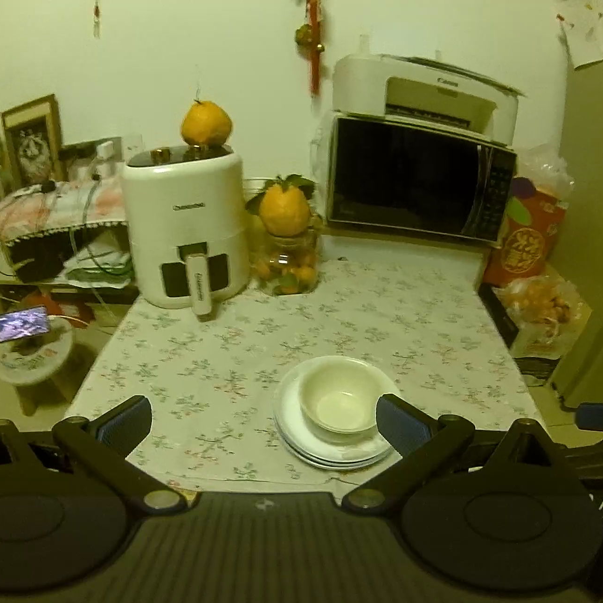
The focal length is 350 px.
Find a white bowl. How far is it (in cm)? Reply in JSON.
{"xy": [339, 394], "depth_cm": 45.6}
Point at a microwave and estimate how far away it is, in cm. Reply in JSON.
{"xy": [420, 180], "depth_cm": 66.4}
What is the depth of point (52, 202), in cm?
90.8
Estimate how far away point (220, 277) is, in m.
0.667
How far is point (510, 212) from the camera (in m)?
0.703
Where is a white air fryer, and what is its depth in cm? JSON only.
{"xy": [185, 224], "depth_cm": 57.9}
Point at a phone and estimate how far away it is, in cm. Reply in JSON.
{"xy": [22, 324], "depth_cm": 74.6}
